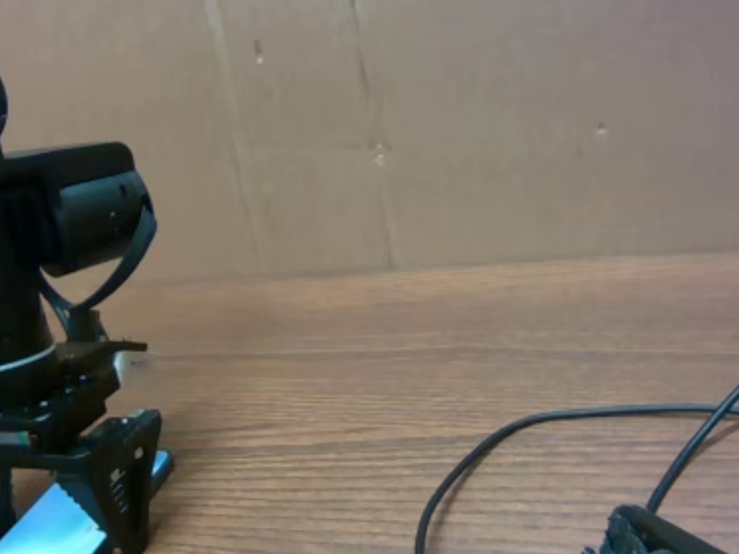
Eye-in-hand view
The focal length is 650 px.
> What's the distance between the spot at pixel [483, 489] and the spot at pixel [243, 181]?
A. 26.2cm B. 42.2cm
B
> What's the distance between the spot at pixel [147, 147] and the spot at pixel [579, 320]?
A. 204.8cm B. 46.5cm C. 429.8cm D. 97.6cm
B
> What's the distance between the spot at pixel [475, 94] and the spot at pixel [489, 132]?
A. 5.1cm B. 3.5cm C. 7.3cm
B
> How far is the spot at pixel [483, 489] from where the picture was taken?
A. 57.5cm B. 36.0cm
B
> Compute the depth of the spot at pixel [489, 132] in camera coordinates.
A. 220.6cm B. 142.0cm C. 58.9cm D. 91.4cm
C
> What's the depth of the spot at pixel [475, 94] in this frame?
A. 37.8cm B. 16.2cm C. 57.8cm D. 24.8cm
C
> what depth is the spot at pixel [147, 147] at
A. 114.2cm B. 323.1cm C. 192.1cm D. 67.9cm
D
> Is the spot at pixel [243, 181] at a shallower depth than the spot at pixel [535, 368]?
A. Yes B. No
B
